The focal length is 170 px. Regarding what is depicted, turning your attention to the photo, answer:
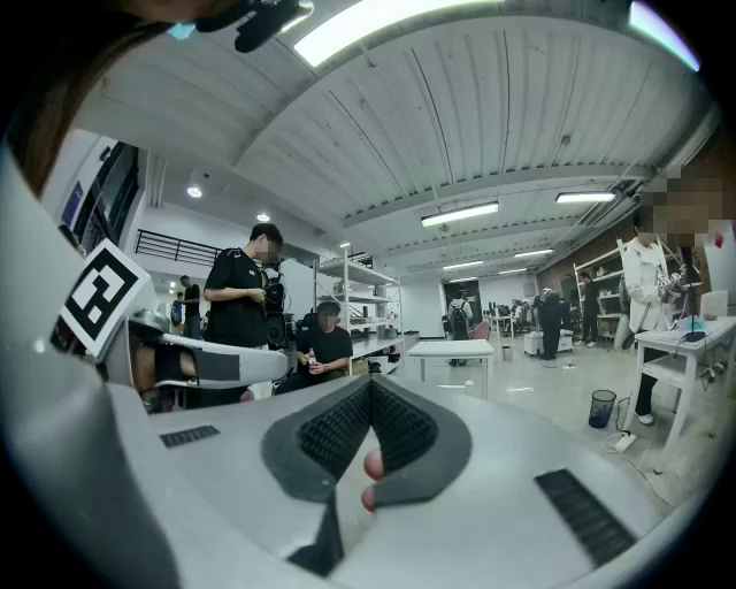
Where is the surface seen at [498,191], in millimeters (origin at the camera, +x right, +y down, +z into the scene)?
(2049, -1564, 2173)

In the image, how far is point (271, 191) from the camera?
2.103 m

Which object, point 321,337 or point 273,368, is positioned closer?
point 273,368

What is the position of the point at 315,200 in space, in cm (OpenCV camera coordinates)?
(-88.8, -143.6, 255.7)

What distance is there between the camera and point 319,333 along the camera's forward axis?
1.749 metres

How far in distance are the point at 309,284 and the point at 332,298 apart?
5.263 meters

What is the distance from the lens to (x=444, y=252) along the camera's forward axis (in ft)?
16.467

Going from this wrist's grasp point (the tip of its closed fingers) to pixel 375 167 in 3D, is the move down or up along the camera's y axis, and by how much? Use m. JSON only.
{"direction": "up", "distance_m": 1.636}

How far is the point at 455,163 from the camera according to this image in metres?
1.835

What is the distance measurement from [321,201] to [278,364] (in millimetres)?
2972

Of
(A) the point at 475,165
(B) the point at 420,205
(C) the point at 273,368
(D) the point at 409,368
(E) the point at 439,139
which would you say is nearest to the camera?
(C) the point at 273,368

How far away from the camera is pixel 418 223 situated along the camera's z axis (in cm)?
342.4

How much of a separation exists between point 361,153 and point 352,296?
179.7cm

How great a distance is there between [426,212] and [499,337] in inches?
195.88

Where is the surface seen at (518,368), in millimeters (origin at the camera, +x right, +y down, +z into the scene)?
(2605, 1406, 2340)

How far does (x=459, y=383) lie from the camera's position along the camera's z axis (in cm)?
238.6

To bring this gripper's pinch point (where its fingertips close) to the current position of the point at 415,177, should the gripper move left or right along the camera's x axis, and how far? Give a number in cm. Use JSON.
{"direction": "right", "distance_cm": 64.5}

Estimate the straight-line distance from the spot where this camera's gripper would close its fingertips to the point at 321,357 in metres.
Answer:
1.756

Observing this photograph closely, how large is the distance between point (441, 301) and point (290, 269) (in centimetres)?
652.3

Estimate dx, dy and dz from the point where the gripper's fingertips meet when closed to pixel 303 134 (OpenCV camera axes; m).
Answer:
(-0.707, -1.698, 1.287)

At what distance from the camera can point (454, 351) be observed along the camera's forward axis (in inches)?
58.46

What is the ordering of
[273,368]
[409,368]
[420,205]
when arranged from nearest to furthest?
[273,368] → [420,205] → [409,368]

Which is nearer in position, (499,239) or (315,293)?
(315,293)

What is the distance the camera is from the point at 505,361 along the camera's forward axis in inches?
112.40

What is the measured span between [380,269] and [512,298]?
4894 mm

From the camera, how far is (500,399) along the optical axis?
1595 millimetres

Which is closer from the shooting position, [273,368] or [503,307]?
[273,368]
